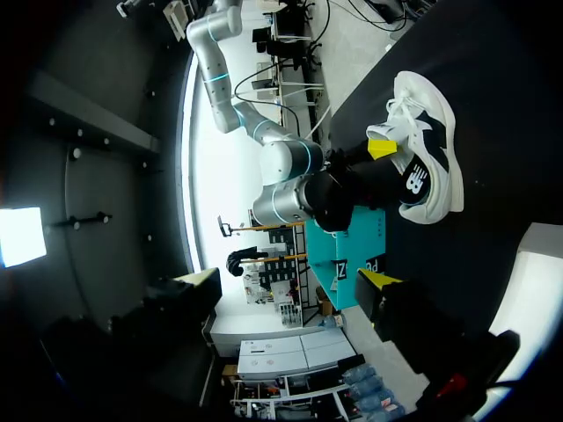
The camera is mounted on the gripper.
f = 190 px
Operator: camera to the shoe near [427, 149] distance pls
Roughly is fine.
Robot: Roughly 20 cm from the viewpoint.
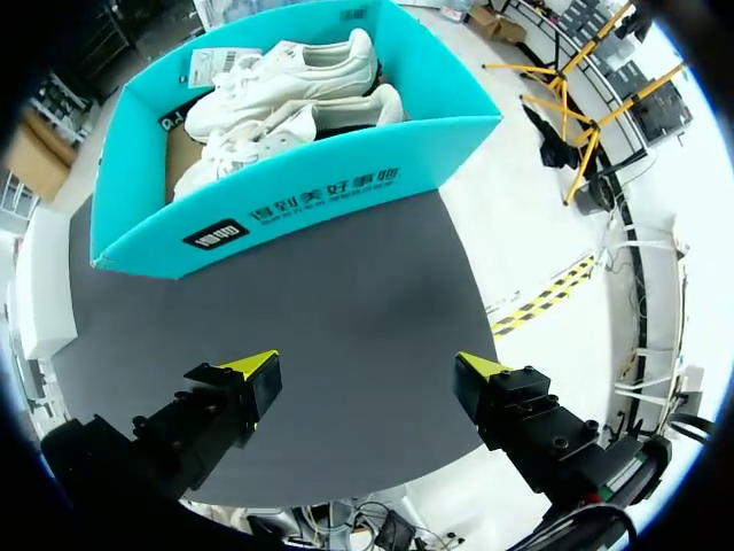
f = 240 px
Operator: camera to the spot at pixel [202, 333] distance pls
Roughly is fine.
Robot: Roughly 26 cm from the viewpoint.
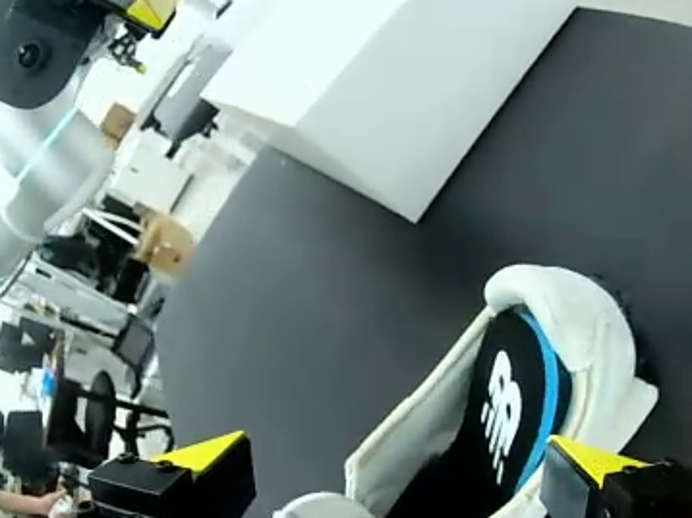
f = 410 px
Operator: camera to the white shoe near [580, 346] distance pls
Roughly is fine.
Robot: Roughly 13 cm from the viewpoint.
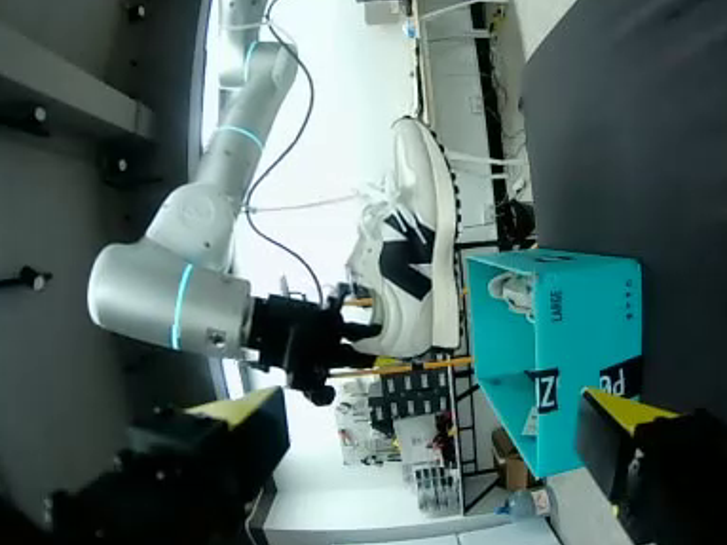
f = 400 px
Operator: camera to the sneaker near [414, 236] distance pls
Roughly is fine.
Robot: Roughly 44 cm from the viewpoint.
